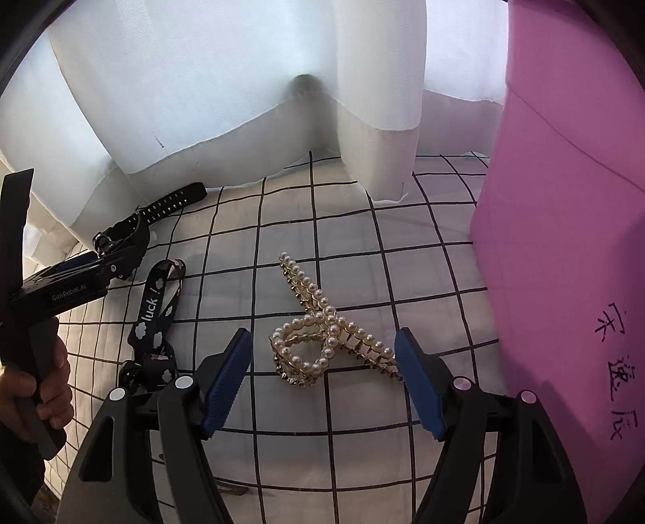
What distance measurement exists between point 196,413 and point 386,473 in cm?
11.5

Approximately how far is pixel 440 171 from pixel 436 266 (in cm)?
10.4

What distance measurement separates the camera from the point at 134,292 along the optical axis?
185mm

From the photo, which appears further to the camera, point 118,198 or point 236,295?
point 118,198

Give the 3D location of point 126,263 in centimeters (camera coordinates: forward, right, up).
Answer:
(16.3, -16.8, 0.9)

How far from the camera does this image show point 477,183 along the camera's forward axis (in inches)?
7.51

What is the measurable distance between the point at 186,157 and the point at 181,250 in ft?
0.27

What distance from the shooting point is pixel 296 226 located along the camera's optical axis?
193 mm

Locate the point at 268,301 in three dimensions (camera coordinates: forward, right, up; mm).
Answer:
(167, -38, -19)

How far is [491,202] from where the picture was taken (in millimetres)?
125

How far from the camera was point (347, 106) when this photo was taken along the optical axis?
0.473 feet

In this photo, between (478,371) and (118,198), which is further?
(118,198)

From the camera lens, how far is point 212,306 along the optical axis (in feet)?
0.56

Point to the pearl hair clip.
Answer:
[323, 335]

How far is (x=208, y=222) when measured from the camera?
0.21 m

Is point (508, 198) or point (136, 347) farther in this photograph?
point (136, 347)

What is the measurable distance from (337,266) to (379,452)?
0.412 feet

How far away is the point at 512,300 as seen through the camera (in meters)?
0.11
